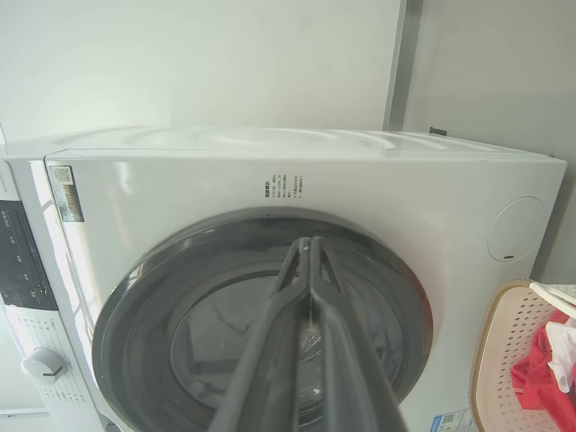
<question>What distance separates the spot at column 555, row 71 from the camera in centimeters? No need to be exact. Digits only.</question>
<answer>46</answer>
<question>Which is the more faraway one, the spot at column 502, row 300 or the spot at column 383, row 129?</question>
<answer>spot at column 383, row 129</answer>
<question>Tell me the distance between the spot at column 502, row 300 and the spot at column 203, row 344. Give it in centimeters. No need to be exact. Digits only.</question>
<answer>47</answer>
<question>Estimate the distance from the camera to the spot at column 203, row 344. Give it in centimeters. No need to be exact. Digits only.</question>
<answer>47</answer>
